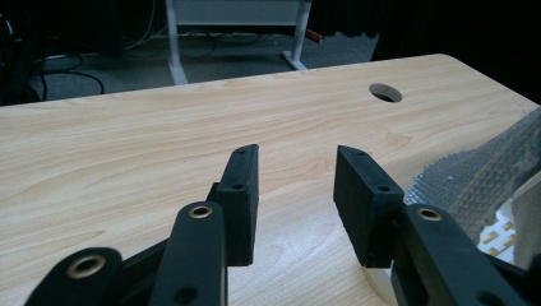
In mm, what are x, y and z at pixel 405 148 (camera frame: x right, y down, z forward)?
(155, -6, 318)

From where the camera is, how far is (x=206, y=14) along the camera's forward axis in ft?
4.61

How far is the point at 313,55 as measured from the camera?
1935 millimetres

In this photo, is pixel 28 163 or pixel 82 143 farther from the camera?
pixel 82 143

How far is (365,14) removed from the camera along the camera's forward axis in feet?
7.37

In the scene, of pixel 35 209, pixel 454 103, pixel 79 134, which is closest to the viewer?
pixel 35 209

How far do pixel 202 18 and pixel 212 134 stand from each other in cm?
133.7

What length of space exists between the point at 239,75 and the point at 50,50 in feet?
3.33

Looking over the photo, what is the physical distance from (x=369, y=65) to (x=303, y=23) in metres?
1.27

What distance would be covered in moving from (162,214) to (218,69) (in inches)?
58.54

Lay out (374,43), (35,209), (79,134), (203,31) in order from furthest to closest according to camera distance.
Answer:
(374,43) > (203,31) > (79,134) > (35,209)

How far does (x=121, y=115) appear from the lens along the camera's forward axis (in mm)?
289

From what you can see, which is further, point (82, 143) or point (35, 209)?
point (82, 143)

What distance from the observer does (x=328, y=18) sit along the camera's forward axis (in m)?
2.13

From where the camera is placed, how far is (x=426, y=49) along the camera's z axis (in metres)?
1.33

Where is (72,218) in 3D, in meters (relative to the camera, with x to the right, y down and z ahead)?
(-0.147, 0.048, 0.203)

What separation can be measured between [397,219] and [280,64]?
176.3 centimetres

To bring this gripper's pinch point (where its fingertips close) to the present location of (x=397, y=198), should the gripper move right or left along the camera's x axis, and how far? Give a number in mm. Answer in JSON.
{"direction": "right", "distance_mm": 24}

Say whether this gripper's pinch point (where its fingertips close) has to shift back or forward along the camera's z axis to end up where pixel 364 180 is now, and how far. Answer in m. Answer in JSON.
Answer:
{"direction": "back", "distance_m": 0.031}

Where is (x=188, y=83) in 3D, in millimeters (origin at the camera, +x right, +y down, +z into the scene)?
(-419, -355, 1403)

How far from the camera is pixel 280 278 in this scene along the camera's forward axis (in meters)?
0.19

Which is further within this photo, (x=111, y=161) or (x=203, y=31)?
(x=203, y=31)

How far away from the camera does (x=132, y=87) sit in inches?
53.24

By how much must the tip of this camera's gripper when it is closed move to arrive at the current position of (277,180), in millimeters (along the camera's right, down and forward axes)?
(-4, 23, 146)

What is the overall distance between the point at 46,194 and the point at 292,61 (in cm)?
164.4

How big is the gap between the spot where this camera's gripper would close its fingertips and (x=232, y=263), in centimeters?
4.7

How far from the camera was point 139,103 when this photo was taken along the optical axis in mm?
306
